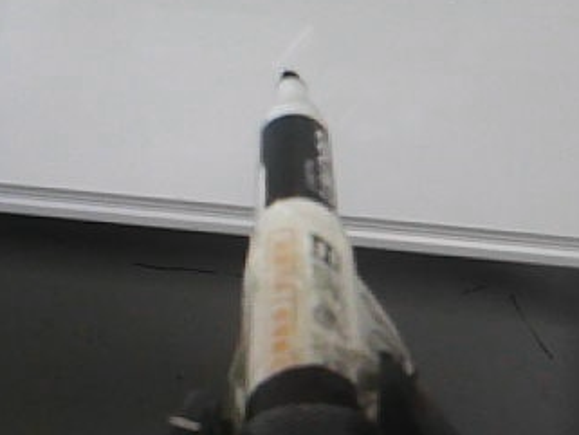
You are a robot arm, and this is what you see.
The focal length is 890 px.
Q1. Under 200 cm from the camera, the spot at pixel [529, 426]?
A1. Yes.

